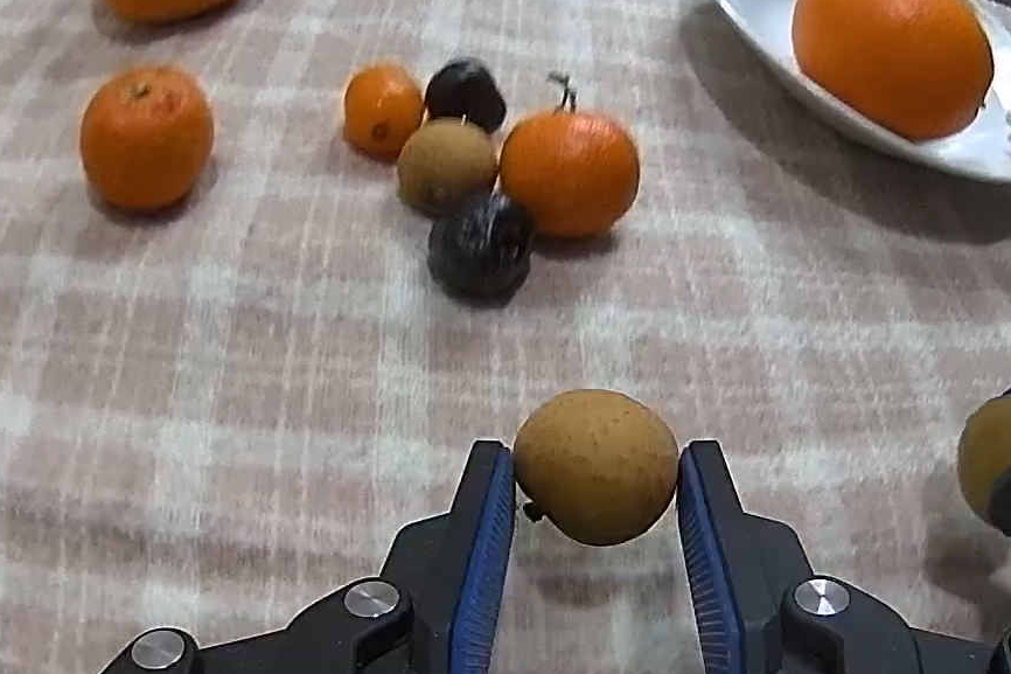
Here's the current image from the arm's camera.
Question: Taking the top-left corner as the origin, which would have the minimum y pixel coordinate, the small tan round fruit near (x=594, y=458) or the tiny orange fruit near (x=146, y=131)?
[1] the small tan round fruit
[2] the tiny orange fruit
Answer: [2]

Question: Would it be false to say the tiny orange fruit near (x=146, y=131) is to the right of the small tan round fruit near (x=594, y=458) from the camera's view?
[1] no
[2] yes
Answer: [2]

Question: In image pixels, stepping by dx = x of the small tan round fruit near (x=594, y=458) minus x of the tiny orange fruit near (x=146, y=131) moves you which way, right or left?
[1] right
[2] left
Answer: [1]

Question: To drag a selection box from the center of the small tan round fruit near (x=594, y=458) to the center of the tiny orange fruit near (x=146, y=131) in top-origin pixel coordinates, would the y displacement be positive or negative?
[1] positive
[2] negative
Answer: [2]

